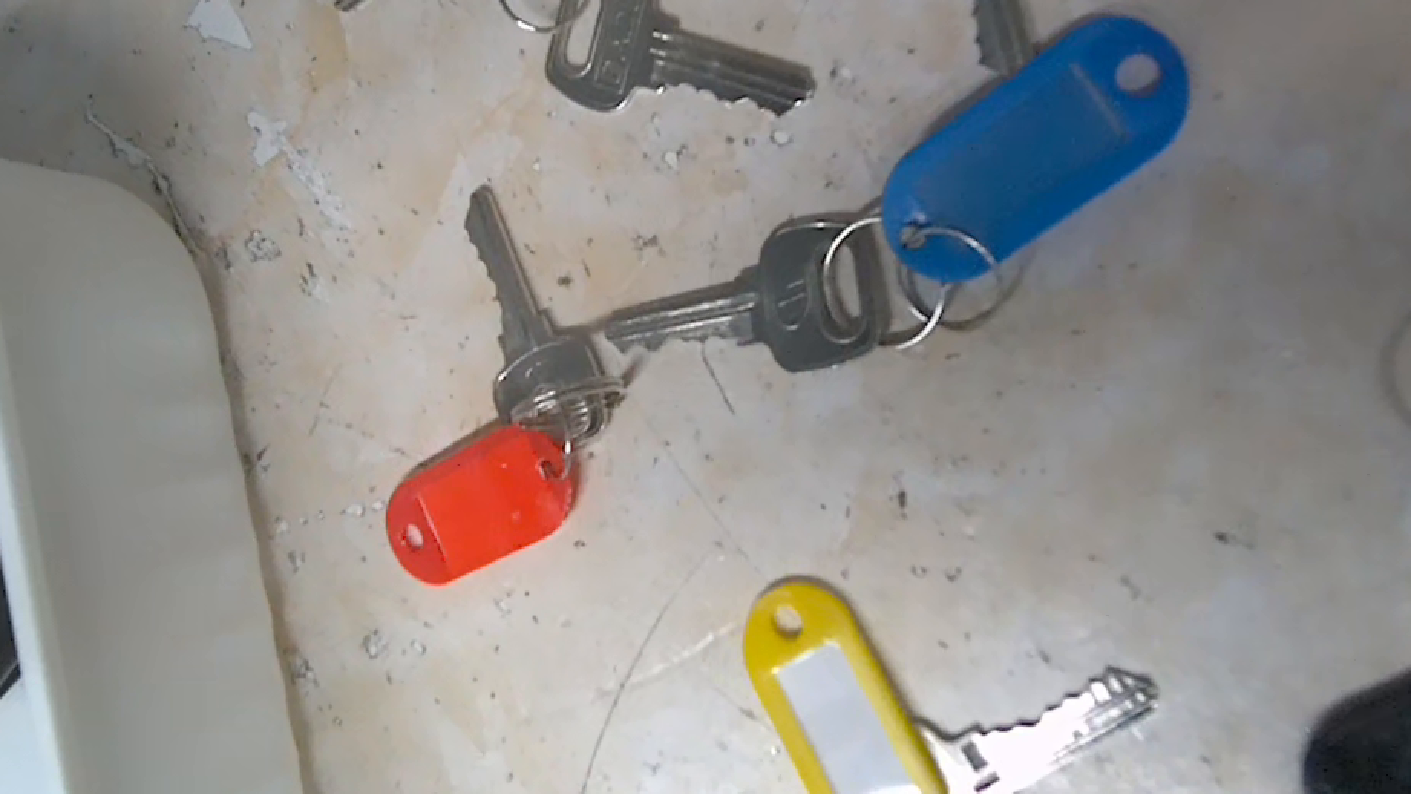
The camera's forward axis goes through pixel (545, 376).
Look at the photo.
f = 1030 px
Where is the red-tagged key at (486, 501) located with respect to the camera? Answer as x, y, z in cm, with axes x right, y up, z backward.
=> (-2.1, -2.6, -20.8)
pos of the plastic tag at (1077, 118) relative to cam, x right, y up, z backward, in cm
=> (7.3, 3.4, -15.5)
